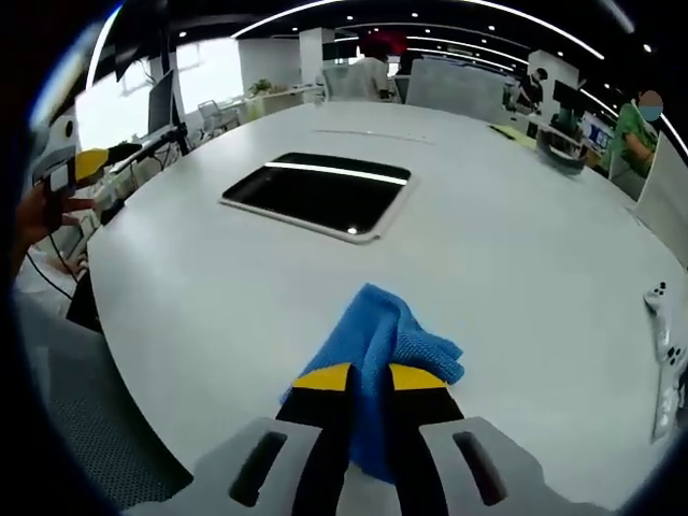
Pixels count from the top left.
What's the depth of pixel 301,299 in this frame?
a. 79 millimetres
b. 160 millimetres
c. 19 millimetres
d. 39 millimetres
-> b
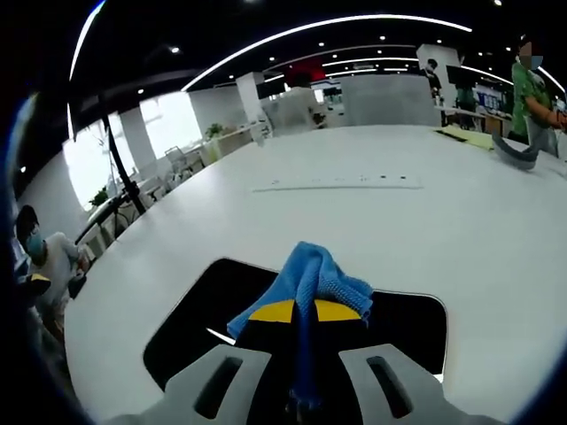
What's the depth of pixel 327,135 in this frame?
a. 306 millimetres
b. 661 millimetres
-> b
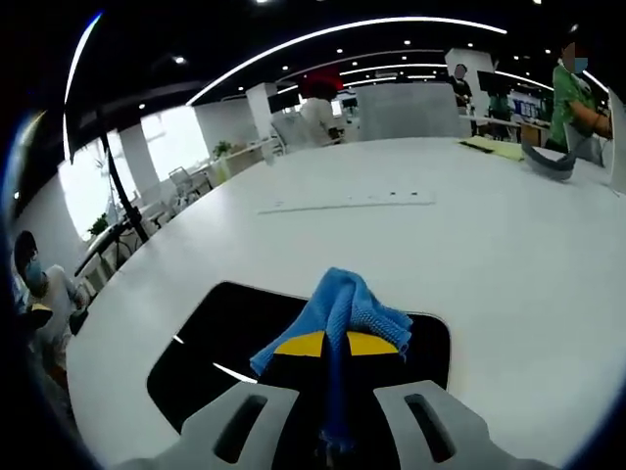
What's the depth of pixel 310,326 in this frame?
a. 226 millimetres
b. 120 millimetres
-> b
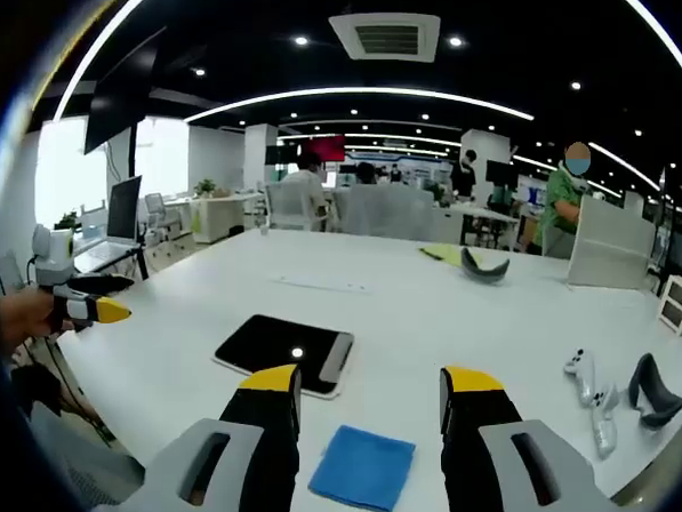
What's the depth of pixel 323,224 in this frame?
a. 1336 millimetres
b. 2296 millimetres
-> b
